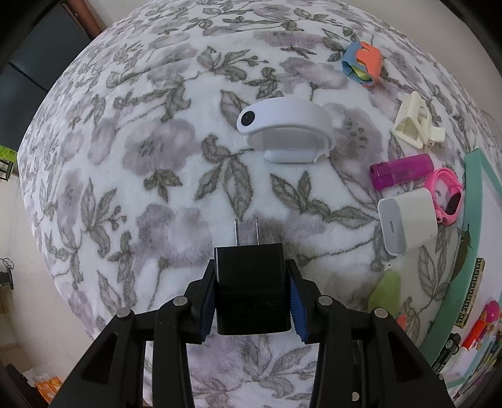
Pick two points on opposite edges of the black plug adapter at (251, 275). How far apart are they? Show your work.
Actual span ≈ 3.8 cm
Opposite edges: (216, 277), (287, 275)
Span in pixels = sqrt((287 - 216)^2 + (277 - 275)^2) = 71 px
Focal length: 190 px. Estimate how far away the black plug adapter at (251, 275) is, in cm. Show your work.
Distance = focal length * actual span / span in pixels = 190 * 3.8 / 71 = 10.2 cm
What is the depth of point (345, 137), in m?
0.132
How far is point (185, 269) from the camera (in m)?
0.128
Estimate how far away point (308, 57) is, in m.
0.144
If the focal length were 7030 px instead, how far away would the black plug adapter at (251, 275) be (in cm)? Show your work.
Distance = focal length * actual span / span in pixels = 7030 * 3.8 / 71 = 376.3 cm
